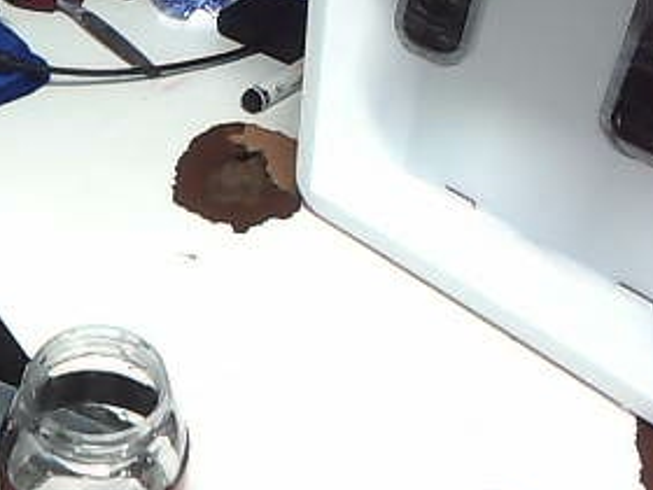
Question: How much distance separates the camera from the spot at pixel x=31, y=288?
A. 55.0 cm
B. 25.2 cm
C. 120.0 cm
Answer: A.

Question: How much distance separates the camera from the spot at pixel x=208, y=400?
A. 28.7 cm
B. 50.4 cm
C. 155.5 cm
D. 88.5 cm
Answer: B.

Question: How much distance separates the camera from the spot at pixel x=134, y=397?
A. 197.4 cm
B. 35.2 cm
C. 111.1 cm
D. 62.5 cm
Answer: B.

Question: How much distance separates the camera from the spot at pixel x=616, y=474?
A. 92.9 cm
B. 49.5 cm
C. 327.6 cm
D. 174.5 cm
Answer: B.

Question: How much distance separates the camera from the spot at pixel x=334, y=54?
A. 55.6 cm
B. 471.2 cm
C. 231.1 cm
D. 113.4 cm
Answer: A.

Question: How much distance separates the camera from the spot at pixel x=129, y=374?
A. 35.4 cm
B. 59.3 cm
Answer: A.

